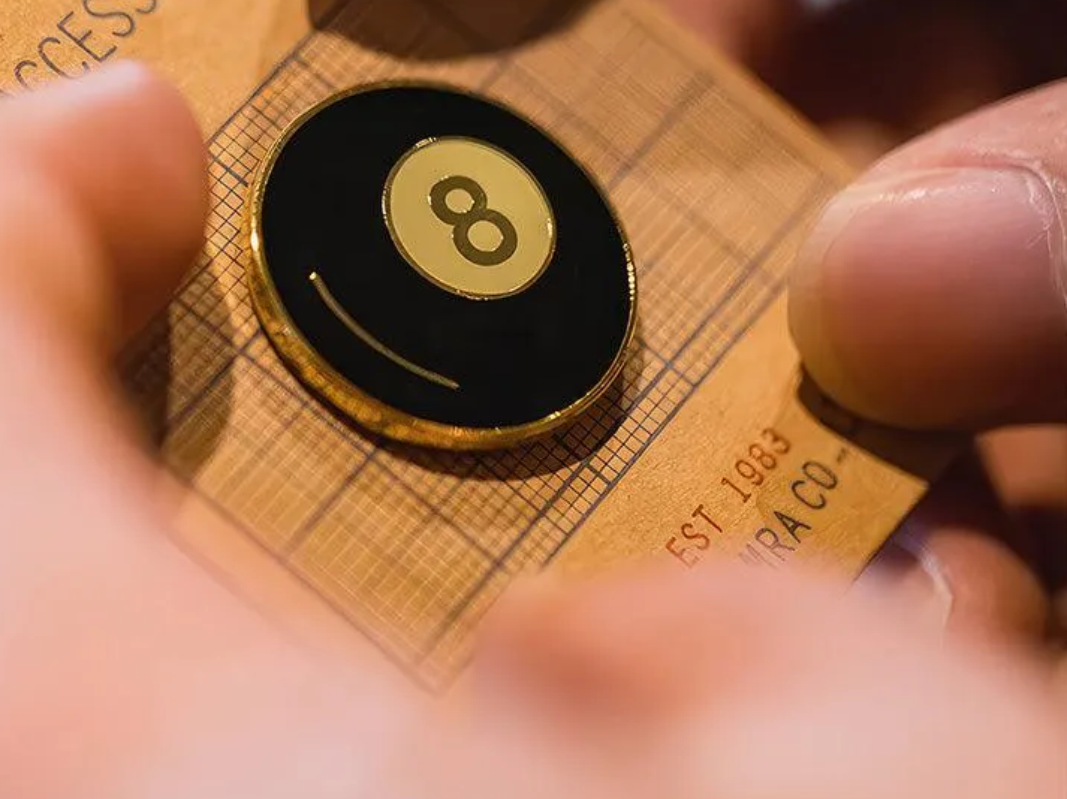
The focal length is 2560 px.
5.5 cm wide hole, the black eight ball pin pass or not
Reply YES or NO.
YES
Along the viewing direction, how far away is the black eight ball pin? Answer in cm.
The camera is 15.5 cm from the black eight ball pin.
